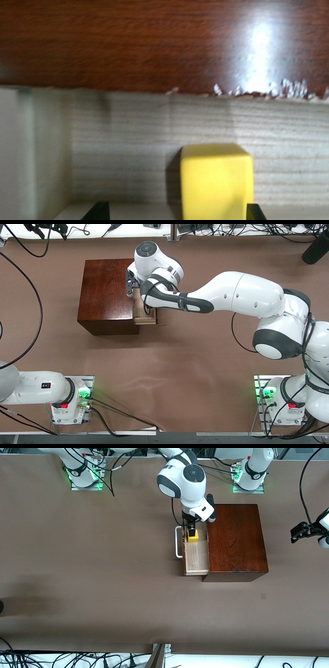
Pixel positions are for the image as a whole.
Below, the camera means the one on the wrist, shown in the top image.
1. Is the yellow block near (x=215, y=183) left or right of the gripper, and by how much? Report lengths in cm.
Right by 2.4 centimetres
